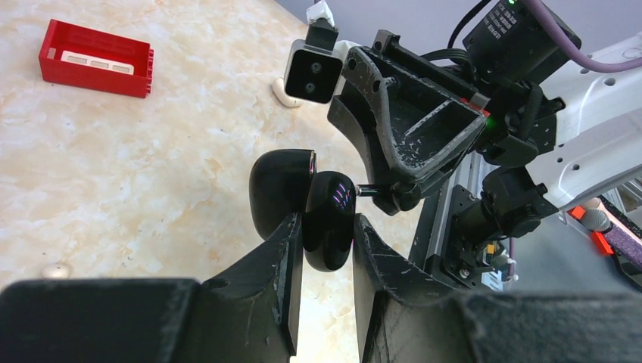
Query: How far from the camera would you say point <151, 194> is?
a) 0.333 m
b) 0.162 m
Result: a) 0.333 m
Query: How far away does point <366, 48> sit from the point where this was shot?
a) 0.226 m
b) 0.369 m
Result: a) 0.226 m
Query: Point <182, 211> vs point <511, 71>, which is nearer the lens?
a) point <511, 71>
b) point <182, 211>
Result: a) point <511, 71>
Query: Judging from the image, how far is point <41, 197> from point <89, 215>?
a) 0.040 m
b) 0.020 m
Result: a) 0.040 m
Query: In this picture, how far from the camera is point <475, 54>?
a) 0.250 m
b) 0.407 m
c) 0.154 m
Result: a) 0.250 m
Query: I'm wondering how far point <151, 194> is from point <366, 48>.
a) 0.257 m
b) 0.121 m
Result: a) 0.257 m
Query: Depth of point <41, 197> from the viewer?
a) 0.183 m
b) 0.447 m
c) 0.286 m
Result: c) 0.286 m
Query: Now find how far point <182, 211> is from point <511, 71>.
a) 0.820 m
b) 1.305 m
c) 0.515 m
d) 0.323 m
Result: d) 0.323 m
